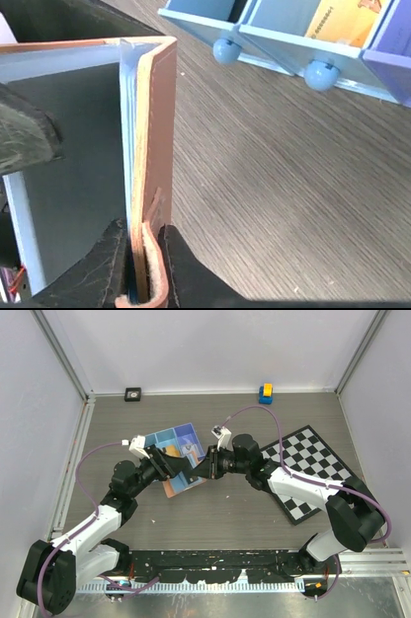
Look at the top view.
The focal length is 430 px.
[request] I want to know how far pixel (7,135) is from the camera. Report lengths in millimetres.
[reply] 112 millimetres from the camera.
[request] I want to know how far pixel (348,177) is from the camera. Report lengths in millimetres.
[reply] 276 millimetres from the camera.
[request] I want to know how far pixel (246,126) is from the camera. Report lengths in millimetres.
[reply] 330 millimetres from the camera.
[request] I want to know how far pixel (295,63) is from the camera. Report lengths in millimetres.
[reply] 276 millimetres from the camera.
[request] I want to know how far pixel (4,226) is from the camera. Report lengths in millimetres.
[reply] 433 millimetres from the camera.
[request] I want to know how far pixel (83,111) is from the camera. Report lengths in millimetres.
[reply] 134 millimetres from the camera.
